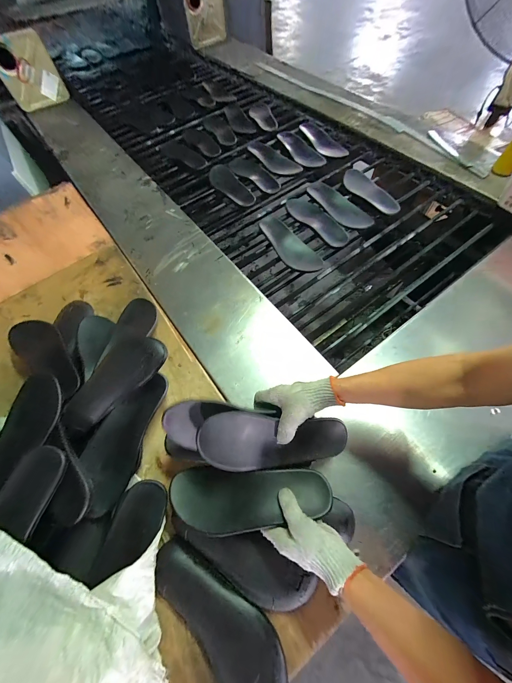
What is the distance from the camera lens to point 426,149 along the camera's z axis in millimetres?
864

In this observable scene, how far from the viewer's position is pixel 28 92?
1.203 metres

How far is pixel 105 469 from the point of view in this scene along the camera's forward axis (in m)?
0.465

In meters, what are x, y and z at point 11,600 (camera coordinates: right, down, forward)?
(-0.344, 0.366, 0.353)

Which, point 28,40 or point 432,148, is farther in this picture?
point 28,40

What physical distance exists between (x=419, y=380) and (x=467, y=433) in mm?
296

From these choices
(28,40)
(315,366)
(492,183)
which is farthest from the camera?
(28,40)

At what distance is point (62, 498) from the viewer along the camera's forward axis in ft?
1.326

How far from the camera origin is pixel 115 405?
50.4 centimetres

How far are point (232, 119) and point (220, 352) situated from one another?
1107 mm

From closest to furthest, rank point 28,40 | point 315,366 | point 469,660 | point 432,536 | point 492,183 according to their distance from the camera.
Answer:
point 469,660, point 432,536, point 315,366, point 492,183, point 28,40

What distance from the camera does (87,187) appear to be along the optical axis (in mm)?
917

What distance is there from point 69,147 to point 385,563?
1.942 meters

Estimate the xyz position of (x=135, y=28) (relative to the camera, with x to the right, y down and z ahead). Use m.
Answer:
(-0.798, -2.064, 1.650)

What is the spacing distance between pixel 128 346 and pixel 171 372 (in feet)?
0.375

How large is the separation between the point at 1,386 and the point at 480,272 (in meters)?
1.270

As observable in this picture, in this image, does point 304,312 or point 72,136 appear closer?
point 304,312

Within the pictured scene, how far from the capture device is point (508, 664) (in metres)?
0.288

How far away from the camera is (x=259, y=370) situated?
597 mm

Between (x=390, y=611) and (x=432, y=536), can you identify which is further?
(x=432, y=536)

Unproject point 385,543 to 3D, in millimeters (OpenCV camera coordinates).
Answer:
(225, 350, 435)

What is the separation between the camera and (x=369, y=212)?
804 millimetres

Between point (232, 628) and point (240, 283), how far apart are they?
0.693 meters
